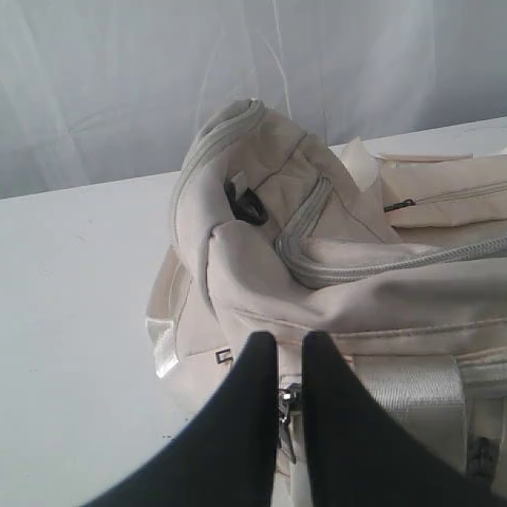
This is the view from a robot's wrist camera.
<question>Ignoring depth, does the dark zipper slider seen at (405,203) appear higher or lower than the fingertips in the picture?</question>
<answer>higher</answer>
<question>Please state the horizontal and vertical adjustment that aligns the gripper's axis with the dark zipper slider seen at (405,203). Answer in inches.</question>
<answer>right: 4.8 in and down: 3.3 in</answer>
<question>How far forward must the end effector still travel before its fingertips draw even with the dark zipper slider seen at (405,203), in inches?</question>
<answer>15.4 in</answer>
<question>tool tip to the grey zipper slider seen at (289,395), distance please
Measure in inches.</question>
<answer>3.7 in</answer>
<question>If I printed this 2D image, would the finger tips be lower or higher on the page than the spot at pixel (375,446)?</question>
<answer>higher</answer>
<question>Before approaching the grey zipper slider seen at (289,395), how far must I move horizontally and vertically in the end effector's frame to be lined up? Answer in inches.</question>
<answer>right: 0.1 in and down: 2.4 in</answer>
